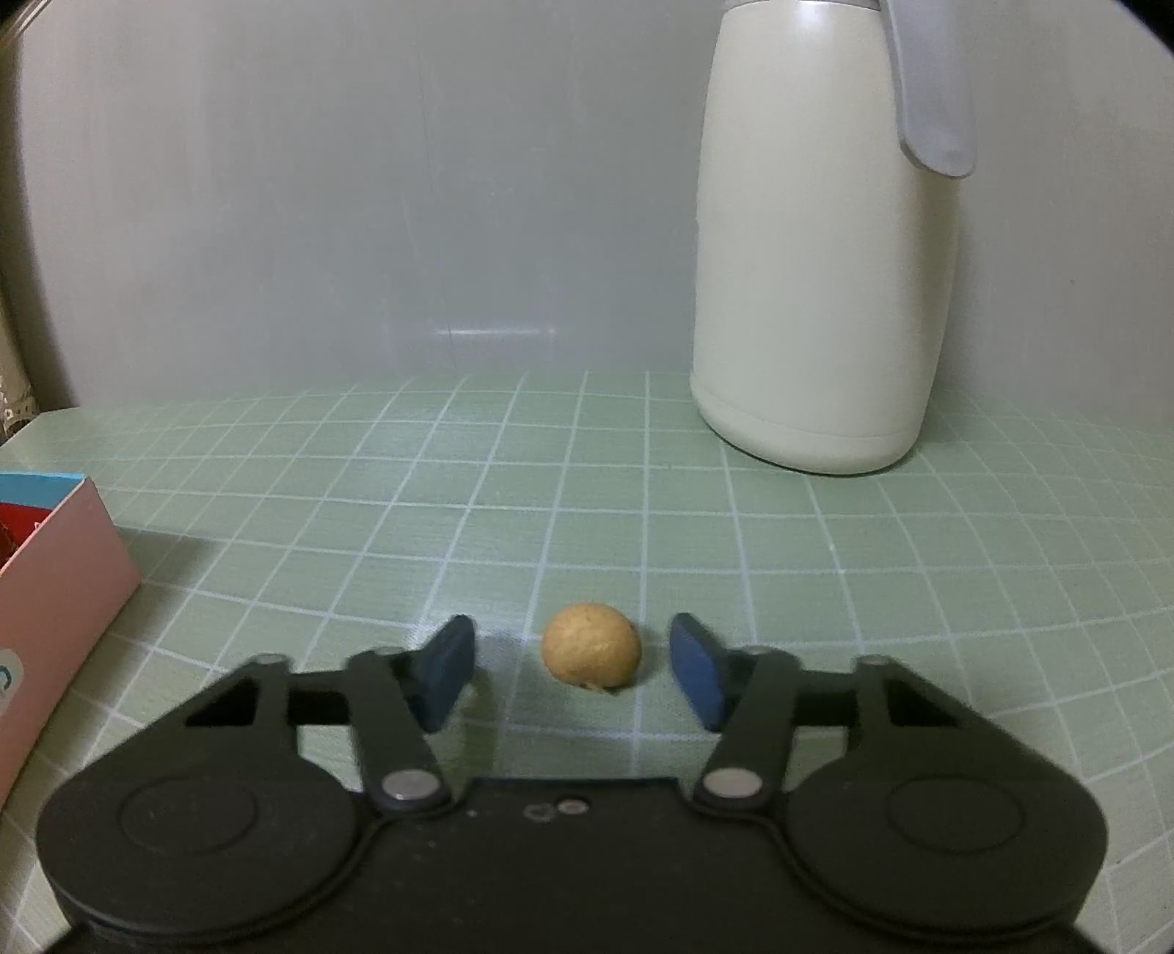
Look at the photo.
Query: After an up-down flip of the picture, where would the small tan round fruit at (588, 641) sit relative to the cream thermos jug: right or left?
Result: left
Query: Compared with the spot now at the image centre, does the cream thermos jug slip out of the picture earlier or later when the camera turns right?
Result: later
